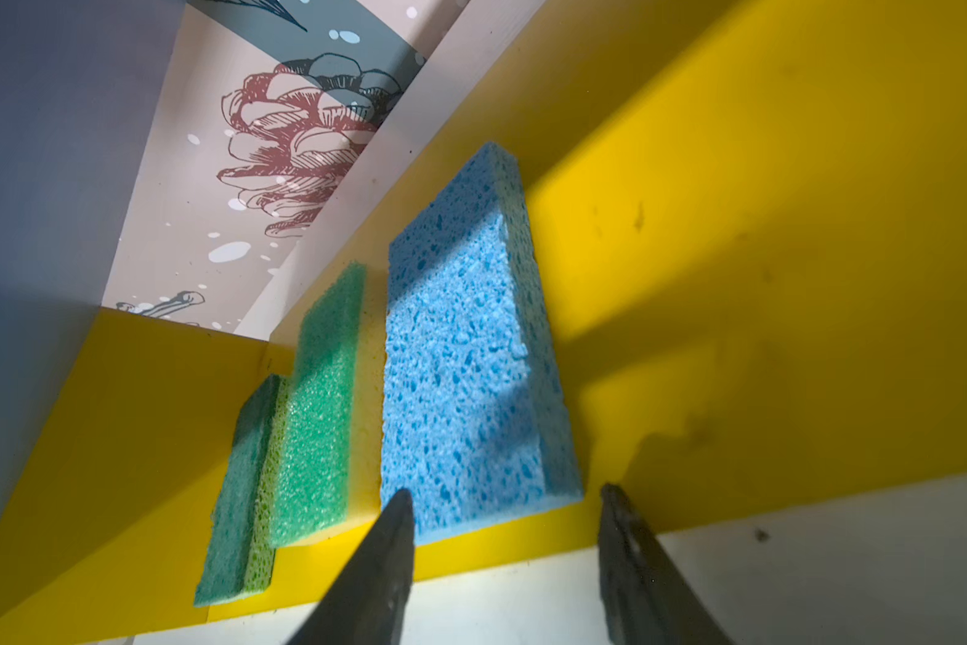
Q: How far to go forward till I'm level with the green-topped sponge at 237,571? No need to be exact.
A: I'd say 7 cm.
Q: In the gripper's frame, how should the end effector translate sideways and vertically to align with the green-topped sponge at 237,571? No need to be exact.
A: To center the green-topped sponge at 237,571 on the tool axis, the gripper moves 14 cm to the left and 14 cm down.
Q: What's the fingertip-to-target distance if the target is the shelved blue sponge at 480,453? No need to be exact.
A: About 2 cm.
